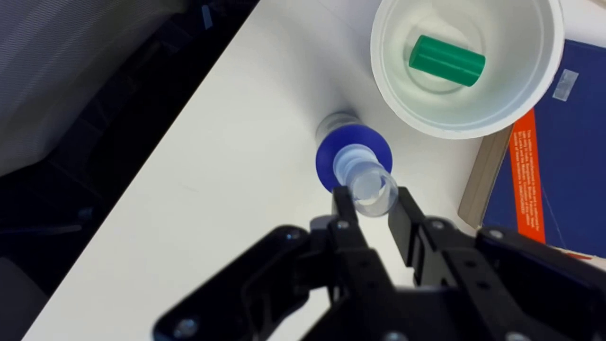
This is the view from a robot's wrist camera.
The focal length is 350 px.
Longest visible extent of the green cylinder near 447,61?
66 millimeters
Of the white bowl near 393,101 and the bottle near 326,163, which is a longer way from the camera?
The white bowl
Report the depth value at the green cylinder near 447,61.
318 millimeters
